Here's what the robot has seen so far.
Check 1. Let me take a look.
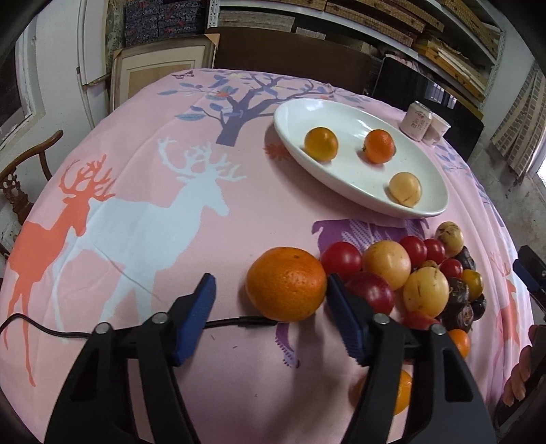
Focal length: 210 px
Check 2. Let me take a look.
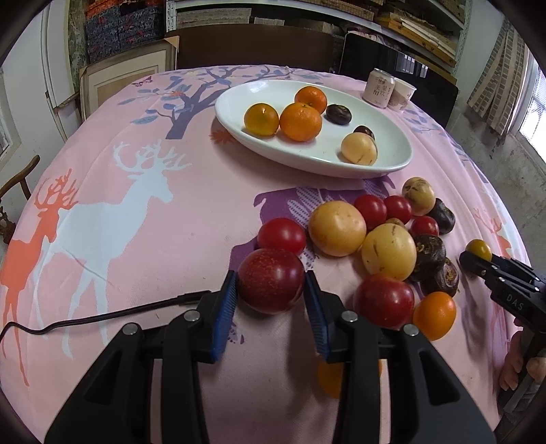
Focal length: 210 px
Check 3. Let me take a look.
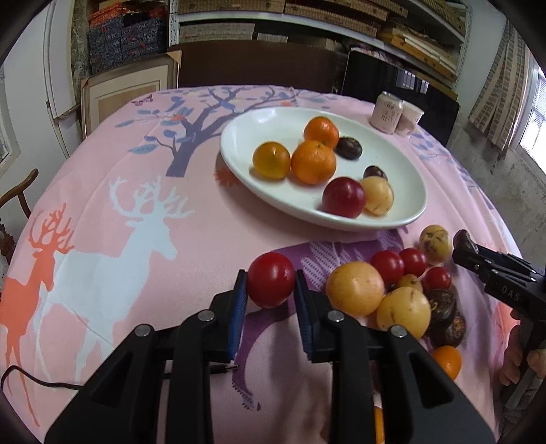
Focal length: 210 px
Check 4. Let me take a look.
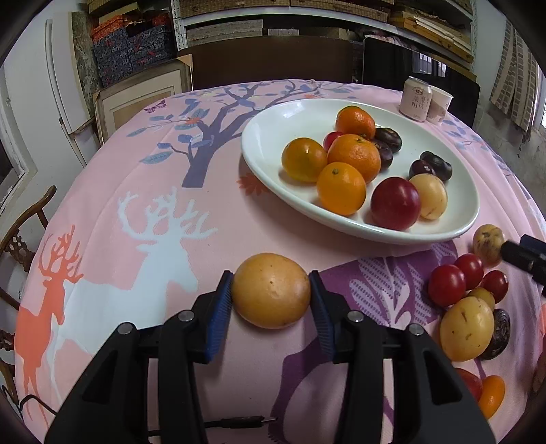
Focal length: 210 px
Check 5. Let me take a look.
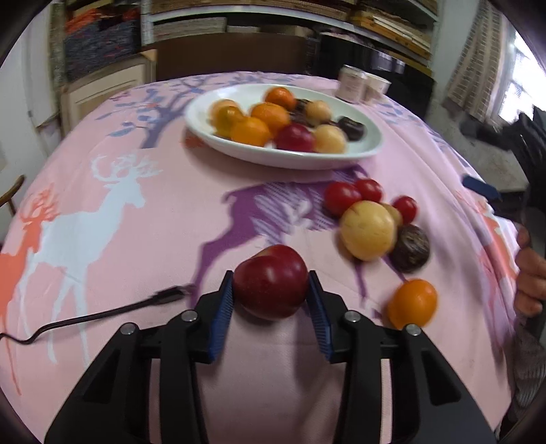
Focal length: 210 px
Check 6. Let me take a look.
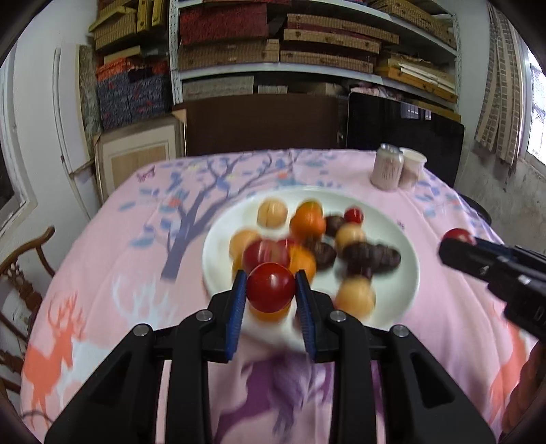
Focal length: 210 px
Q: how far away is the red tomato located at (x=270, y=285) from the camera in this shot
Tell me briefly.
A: Around 111 mm.
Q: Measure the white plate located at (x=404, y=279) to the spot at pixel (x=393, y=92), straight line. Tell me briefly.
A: 1387 mm or so.
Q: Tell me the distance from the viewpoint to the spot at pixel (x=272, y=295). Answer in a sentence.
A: I'd say 110 mm.
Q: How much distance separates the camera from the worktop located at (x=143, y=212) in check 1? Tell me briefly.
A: Estimated at 151 mm.
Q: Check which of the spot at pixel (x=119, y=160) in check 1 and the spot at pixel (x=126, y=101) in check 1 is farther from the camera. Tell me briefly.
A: Probably the spot at pixel (x=126, y=101) in check 1.
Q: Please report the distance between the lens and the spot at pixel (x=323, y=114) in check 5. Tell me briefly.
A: Estimated at 246 mm.
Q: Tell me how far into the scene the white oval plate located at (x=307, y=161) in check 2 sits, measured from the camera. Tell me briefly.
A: Roughly 157 mm from the viewpoint.
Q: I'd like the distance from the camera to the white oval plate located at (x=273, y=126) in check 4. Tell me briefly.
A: 222 mm, roughly.
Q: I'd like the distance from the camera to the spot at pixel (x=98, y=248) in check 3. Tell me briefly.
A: Around 138 mm.
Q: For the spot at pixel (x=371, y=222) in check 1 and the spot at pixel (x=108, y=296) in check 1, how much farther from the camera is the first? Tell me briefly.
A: Close to 86 mm.
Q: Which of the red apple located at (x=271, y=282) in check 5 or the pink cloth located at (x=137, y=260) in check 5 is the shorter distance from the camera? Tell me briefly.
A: Looks like the red apple.
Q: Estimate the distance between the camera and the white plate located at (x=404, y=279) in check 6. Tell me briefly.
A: 198 mm from the camera.
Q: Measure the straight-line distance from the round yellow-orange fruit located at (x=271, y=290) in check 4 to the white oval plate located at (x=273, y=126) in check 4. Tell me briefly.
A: Around 191 mm.
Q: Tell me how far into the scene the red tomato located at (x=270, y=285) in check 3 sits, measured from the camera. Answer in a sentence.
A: That's 106 mm.
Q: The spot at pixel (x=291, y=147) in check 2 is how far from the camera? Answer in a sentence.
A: The depth is 216 mm.
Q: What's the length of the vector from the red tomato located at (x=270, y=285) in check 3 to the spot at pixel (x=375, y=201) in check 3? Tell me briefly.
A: About 134 mm apart.
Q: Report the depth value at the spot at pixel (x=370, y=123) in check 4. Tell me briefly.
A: Roughly 190 mm from the viewpoint.
